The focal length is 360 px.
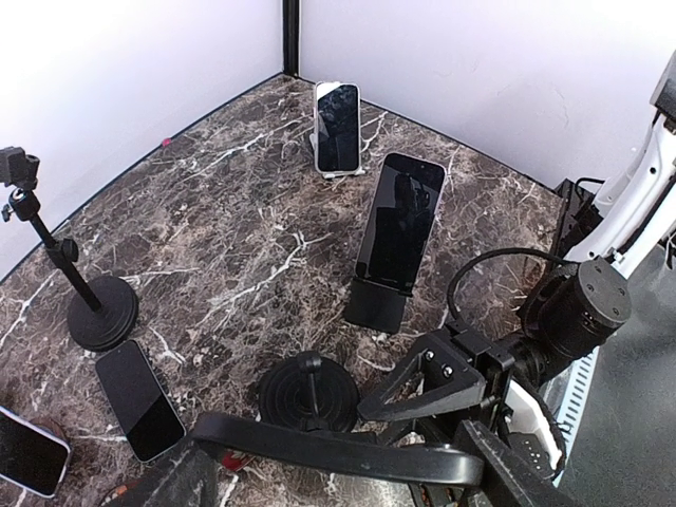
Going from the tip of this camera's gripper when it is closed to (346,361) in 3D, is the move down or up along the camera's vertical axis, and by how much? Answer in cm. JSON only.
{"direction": "down", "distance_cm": 7.2}

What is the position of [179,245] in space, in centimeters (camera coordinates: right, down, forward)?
(-22.1, -1.3, 50.1)

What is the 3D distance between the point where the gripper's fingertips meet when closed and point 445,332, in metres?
0.188

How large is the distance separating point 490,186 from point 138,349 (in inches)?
24.38

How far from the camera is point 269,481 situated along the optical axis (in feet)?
1.074

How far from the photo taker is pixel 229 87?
74.7 cm

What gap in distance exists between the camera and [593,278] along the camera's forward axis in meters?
0.215

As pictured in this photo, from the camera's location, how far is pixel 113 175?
1.965 feet

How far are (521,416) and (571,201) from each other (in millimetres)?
577

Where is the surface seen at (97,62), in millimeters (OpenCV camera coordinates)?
(-381, -315, 453)

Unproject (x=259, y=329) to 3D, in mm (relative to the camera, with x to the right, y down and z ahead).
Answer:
(-86, 91, 433)

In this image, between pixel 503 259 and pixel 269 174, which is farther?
pixel 269 174

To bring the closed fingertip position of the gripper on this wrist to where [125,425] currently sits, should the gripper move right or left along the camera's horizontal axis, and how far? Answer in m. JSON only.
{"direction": "left", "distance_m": 0.238}

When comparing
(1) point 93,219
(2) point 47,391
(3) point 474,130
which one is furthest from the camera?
(3) point 474,130

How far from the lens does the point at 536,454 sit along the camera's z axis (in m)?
0.167

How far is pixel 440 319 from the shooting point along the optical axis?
17.77 inches

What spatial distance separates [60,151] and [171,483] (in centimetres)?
62.6

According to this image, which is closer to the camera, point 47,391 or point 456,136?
point 47,391

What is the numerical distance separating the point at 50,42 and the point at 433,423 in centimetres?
67.7

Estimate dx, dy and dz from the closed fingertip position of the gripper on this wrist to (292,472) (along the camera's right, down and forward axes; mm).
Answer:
(-42, 177, 242)

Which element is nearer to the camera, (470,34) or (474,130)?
(470,34)

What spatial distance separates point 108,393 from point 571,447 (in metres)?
0.578

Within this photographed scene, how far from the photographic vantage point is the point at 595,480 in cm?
31.0

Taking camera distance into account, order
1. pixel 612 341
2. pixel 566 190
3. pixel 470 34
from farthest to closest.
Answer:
pixel 566 190 > pixel 470 34 > pixel 612 341

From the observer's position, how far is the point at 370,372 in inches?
16.02

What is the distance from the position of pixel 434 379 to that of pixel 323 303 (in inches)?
9.44

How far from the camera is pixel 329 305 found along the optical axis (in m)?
0.457
